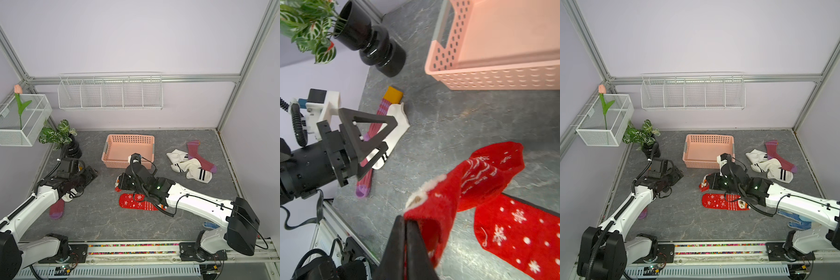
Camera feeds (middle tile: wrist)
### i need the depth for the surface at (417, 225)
Around 3.1 inches.

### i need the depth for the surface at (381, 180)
Around 16.1 inches.

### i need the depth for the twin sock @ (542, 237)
Around 8.7 inches.

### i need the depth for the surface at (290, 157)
Around 6.4 inches.

